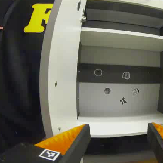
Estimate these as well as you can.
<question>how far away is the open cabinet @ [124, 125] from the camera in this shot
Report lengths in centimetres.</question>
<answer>It's roughly 51.0 cm from the lens.</answer>
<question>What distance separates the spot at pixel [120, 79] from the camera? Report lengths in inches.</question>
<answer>Maybe 26.8 in.</answer>
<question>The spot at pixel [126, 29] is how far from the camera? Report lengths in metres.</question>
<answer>About 0.665 m from the camera.</answer>
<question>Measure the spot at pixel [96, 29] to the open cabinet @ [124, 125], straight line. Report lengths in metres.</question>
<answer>I get 0.493 m.</answer>
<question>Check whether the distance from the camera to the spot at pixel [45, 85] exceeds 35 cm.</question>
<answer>no</answer>
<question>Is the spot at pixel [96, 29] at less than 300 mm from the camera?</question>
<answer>no</answer>
